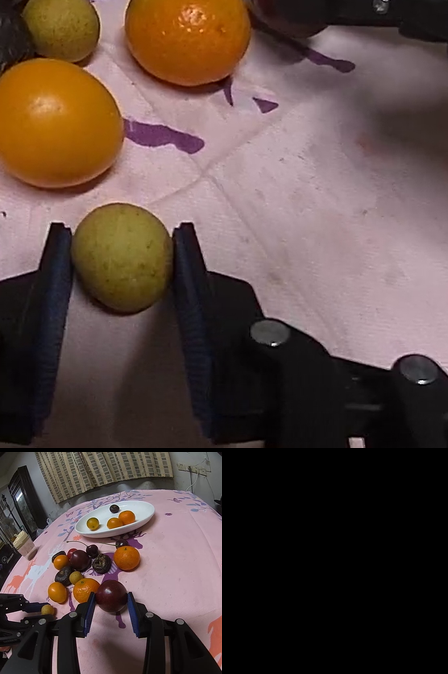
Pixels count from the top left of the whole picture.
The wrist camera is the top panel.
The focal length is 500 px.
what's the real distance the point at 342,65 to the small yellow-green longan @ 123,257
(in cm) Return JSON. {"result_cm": 13.3}
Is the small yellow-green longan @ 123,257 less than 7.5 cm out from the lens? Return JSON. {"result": false}
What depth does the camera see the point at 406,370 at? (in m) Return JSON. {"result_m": 0.076}
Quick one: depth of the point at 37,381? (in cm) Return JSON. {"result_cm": 7.1}
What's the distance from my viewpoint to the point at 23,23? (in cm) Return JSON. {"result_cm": 13.5}
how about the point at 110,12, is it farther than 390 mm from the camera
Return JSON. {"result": false}
